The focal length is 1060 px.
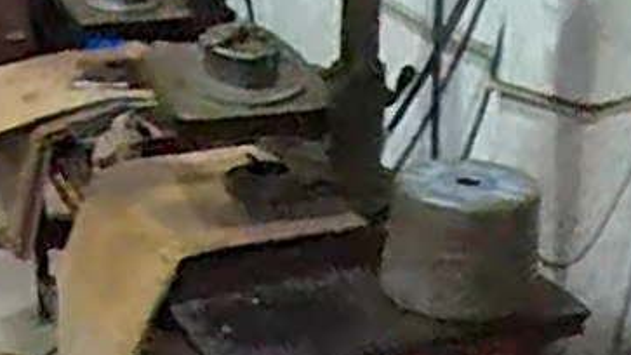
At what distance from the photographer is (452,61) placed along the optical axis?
2732 mm

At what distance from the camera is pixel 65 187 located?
7.429 ft

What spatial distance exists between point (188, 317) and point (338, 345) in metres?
0.246

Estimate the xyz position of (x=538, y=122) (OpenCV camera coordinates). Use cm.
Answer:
(50.2, -12.4, 236.5)

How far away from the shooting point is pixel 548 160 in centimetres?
230.8

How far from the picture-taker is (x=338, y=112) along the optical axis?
1950 mm

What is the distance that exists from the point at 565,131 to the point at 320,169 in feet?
1.915

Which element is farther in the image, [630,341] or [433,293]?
[630,341]

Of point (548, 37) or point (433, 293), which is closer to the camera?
point (433, 293)

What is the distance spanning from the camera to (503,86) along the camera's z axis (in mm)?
2487

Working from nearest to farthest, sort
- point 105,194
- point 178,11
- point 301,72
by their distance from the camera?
point 301,72, point 105,194, point 178,11

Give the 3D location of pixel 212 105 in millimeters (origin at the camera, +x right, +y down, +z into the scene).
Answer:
(-175, -123, 1824)

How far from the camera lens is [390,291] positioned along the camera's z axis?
1.710 m

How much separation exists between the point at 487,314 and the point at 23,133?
1.230m

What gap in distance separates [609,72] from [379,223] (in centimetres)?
77.3

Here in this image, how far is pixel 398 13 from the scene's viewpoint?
1954mm

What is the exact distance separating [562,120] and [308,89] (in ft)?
2.210

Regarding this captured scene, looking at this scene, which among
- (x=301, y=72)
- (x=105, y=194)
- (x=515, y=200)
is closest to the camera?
(x=515, y=200)

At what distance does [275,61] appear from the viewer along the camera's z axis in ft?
5.987

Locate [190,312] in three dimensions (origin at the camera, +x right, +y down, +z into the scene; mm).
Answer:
(-200, 216, 1702)

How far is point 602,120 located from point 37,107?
1200 millimetres

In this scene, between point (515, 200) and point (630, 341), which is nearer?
point (515, 200)

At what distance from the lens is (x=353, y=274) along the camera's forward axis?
1718 mm
